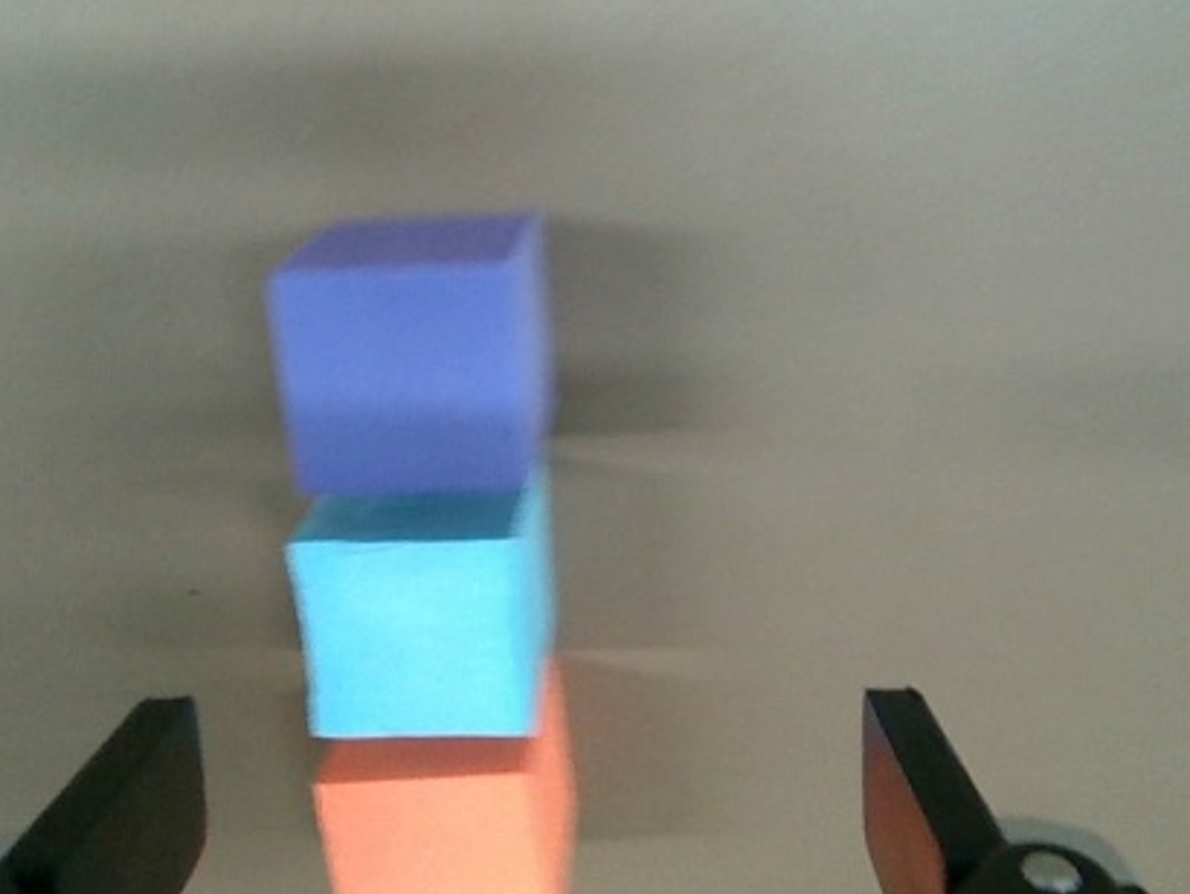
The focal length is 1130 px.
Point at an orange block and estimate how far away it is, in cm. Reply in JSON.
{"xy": [448, 834], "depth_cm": 30.9}
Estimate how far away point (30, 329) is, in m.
0.332
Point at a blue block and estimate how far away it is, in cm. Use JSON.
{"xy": [410, 326], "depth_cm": 26.1}
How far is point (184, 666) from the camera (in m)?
0.364
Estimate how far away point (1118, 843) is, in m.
0.370
